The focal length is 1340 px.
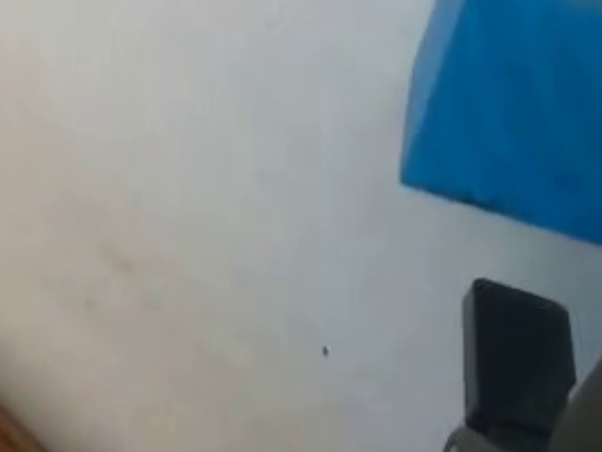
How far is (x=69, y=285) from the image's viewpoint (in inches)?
14.10

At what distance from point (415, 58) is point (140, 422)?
0.458 feet

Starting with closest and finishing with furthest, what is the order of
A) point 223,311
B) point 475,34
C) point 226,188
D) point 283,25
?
point 475,34 → point 283,25 → point 226,188 → point 223,311

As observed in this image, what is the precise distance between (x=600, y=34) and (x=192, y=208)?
128 millimetres

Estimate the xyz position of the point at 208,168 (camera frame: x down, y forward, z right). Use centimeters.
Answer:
(-1.4, 33.3, -2.2)

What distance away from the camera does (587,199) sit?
26.5cm

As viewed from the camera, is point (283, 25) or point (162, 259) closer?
point (283, 25)

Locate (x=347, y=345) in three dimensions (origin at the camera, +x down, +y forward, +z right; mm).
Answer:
(32, 358, 12)

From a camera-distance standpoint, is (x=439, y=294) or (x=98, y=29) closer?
(x=98, y=29)

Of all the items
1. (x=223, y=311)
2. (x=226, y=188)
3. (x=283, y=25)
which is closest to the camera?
(x=283, y=25)

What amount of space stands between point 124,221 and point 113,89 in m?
0.04

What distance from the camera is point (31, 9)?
31.5 centimetres

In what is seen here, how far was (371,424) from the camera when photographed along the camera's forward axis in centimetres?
37.4

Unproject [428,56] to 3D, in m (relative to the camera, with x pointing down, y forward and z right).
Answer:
(-0.035, 0.278, 0.026)

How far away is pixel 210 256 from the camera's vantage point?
34.7cm

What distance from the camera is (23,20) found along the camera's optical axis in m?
0.32

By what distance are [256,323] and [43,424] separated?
0.07 meters

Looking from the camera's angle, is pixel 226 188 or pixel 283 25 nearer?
pixel 283 25

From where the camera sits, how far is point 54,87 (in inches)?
12.80

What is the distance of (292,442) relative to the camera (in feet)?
1.25

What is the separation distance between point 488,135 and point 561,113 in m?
0.01

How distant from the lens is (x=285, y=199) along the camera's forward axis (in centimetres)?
33.5

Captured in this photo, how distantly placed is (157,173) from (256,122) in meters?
0.03
